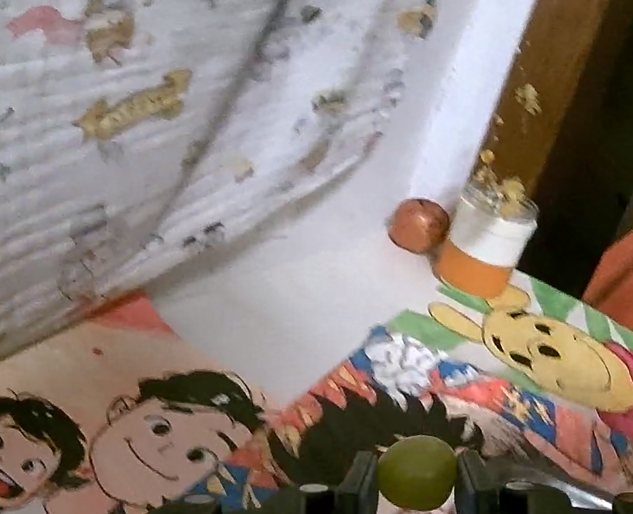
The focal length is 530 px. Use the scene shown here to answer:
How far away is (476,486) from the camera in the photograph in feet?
0.334

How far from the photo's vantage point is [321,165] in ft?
1.389

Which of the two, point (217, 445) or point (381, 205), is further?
point (381, 205)

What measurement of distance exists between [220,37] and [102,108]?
3.08 inches

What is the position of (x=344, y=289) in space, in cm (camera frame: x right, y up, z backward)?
(2.5, -2.8, -46.4)

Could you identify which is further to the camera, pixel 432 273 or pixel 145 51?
pixel 432 273

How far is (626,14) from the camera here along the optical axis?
53.4 cm

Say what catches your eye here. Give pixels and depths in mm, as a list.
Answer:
- little jar (490, 245): 479 mm
- small reddish-brown fruit (418, 225): 551 mm
- cartoon pictures (58, 450): 239 mm
- small green grape (416, 472): 134 mm

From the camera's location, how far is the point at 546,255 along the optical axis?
29.64 inches

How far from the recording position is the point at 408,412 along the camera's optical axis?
330 millimetres

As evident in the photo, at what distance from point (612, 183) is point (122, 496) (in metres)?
0.716

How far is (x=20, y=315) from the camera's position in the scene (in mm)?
255

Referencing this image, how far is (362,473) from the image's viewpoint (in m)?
0.118

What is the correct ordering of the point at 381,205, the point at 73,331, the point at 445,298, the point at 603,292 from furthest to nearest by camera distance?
the point at 603,292 → the point at 381,205 → the point at 445,298 → the point at 73,331

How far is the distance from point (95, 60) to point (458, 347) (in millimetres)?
343

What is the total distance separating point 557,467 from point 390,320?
18.6 centimetres

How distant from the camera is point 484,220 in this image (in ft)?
1.550

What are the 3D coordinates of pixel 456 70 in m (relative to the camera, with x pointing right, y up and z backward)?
(0.153, 0.221, -0.568)
